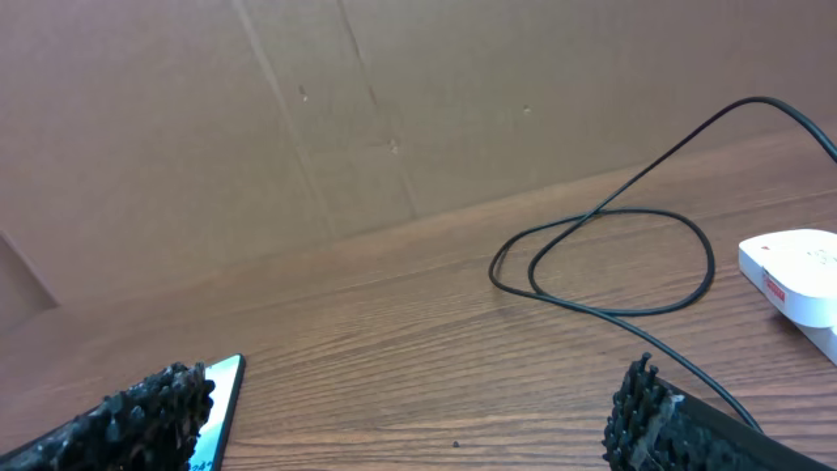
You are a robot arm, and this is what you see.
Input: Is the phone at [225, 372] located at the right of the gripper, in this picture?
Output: No.
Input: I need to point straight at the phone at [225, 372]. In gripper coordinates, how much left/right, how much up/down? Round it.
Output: Left by 8in, then down by 10in.
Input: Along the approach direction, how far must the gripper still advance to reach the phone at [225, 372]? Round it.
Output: 11in.
